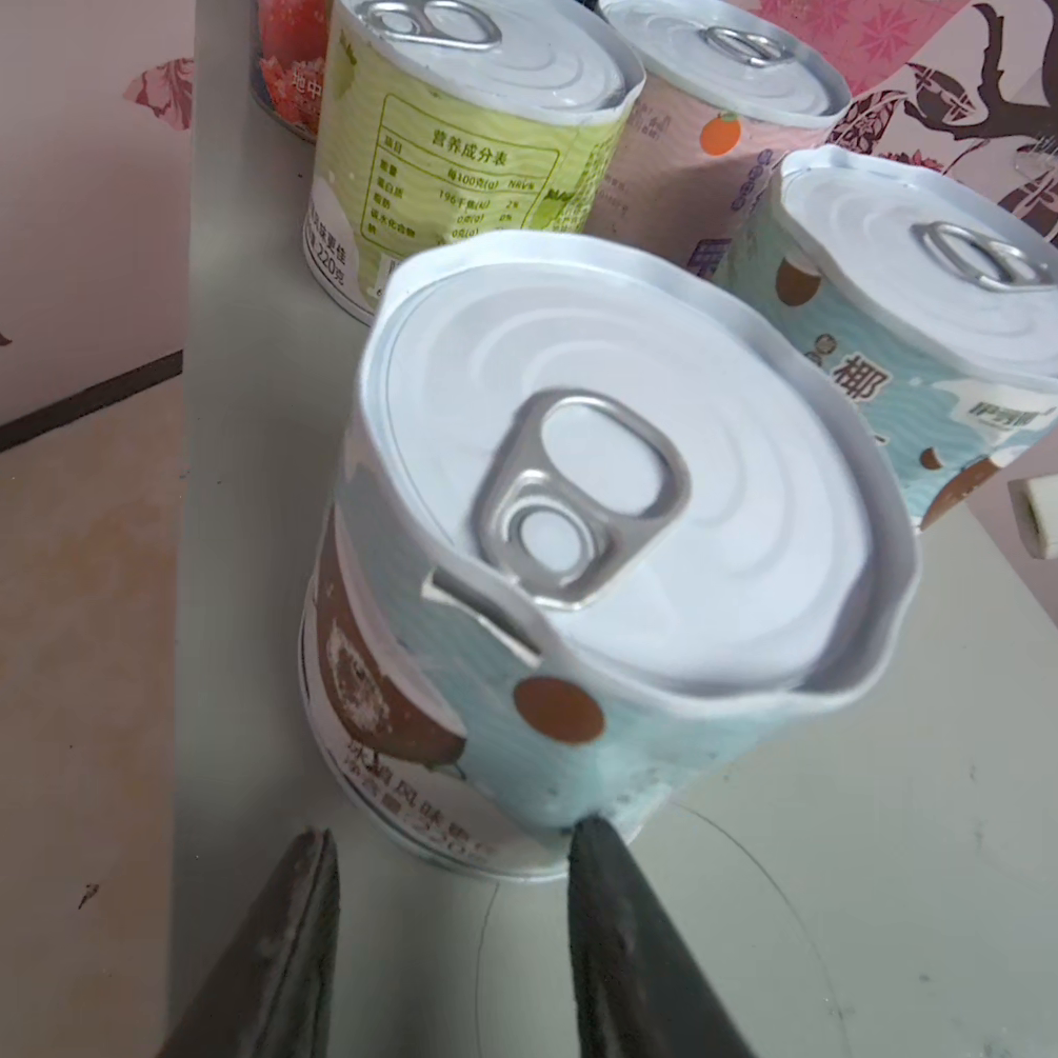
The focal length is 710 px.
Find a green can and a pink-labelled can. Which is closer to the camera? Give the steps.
Green can: pixel (481, 86), depth: about 14.4 cm
Pink-labelled can: pixel (741, 99), depth: about 18.0 cm
Compare the depths: 14.4 < 18.0
Closer to the camera: green can
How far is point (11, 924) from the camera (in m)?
0.366
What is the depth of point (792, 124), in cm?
17.9
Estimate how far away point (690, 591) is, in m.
0.076
